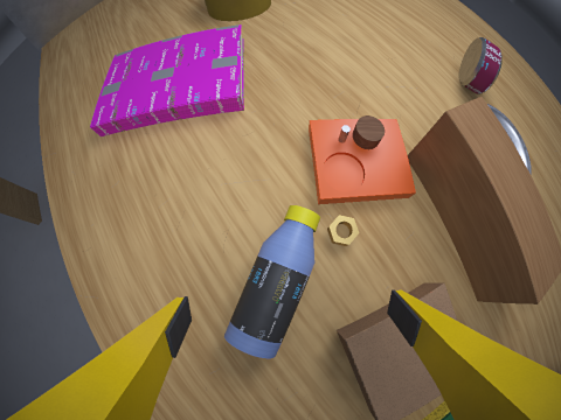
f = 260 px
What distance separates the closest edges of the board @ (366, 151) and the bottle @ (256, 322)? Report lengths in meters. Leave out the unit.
0.019
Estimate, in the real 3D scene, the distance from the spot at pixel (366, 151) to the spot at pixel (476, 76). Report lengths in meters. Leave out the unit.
0.211
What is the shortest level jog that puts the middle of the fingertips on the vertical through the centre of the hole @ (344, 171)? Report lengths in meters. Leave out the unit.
0.126
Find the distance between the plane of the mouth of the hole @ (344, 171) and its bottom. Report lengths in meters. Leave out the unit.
0.005
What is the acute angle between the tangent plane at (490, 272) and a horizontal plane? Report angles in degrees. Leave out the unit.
90
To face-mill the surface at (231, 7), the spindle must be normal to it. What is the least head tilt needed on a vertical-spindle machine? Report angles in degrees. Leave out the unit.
90
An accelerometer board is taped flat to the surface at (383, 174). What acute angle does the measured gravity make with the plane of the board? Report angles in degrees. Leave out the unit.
90
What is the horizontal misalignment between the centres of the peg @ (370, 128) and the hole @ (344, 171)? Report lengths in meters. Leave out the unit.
0.049
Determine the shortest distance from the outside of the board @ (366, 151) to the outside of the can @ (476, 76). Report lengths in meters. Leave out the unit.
0.150
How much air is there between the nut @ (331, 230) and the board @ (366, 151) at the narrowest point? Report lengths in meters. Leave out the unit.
0.015
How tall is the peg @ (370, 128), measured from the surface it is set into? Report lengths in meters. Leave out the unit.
0.018
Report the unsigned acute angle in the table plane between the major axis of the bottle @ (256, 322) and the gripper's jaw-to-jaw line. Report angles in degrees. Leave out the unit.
67
